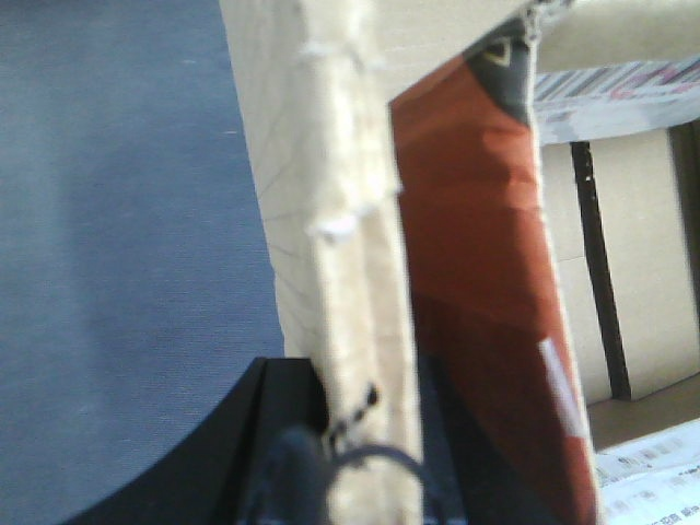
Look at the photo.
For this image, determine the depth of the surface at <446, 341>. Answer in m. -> 0.156 meters
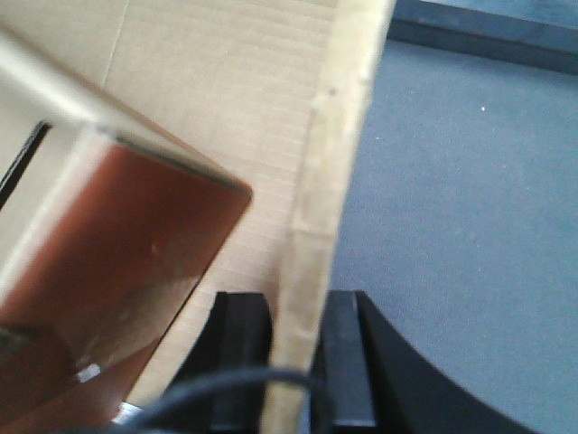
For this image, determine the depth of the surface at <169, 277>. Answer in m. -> 0.178 meters
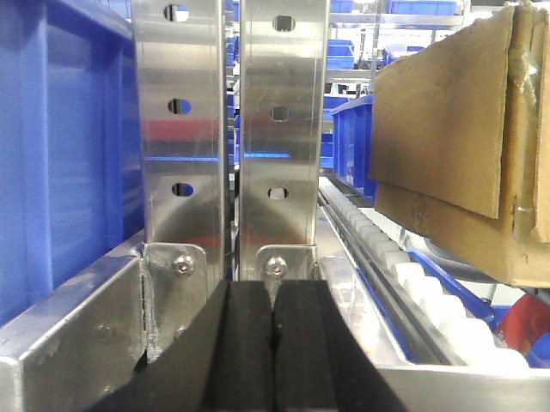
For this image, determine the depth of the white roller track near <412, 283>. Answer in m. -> 0.294 meters
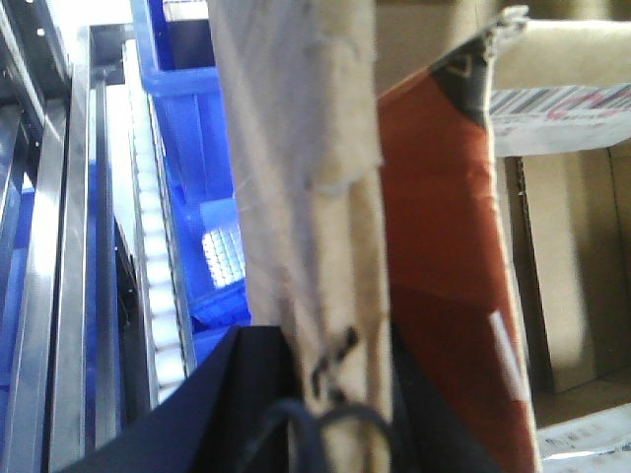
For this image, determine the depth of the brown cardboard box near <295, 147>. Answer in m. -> 0.085 meters
